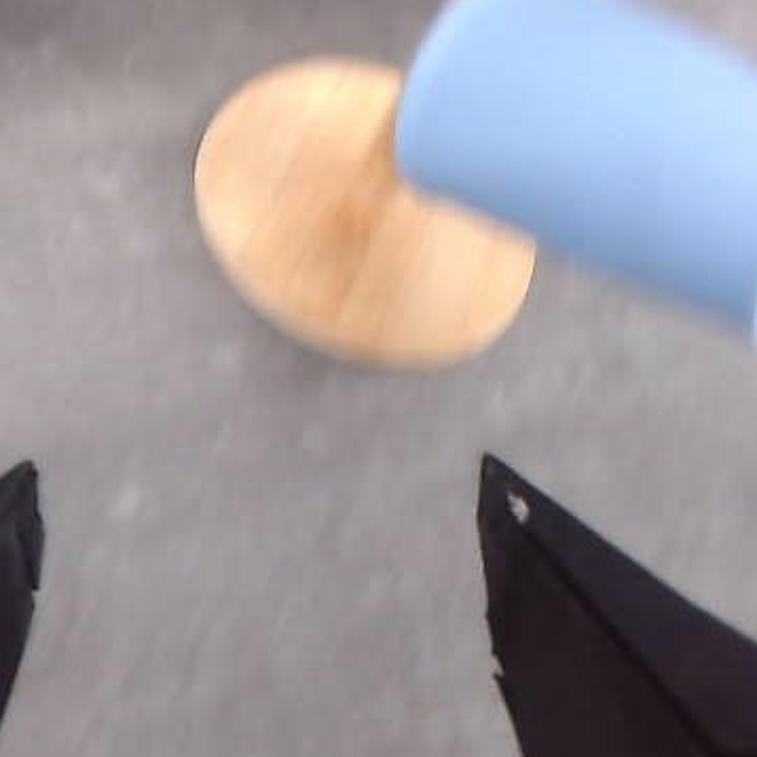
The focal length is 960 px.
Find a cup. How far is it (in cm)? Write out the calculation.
Position in the image: (569, 113)
Edge pixels: (588, 260), (699, 34)
Span in pixels = √((699 - 588)² + (260 - 34)²) = 252 px
Physical span ≈ 6.7 cm
Distance from the camera = focal length × physical span / span in pixels = 960 × 6.7 / 252 = 25.5 cm
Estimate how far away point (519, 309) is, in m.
0.415
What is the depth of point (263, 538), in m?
0.330
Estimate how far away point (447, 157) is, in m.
0.266
